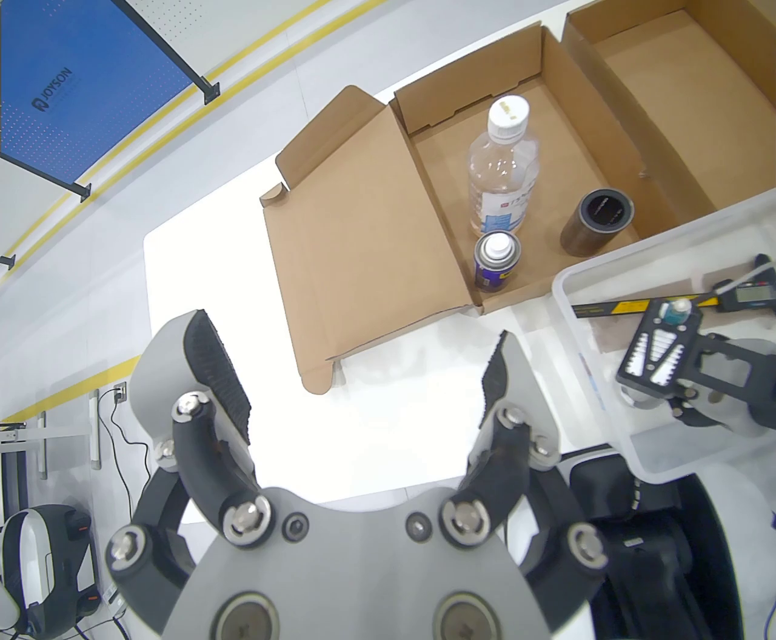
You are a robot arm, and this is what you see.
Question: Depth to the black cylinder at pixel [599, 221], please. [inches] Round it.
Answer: 12 inches

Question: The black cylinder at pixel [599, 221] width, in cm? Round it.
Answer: 5 centimetres

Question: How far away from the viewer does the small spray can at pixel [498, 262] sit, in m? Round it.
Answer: 0.28 metres

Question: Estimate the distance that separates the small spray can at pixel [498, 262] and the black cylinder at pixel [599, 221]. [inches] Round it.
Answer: 5 inches

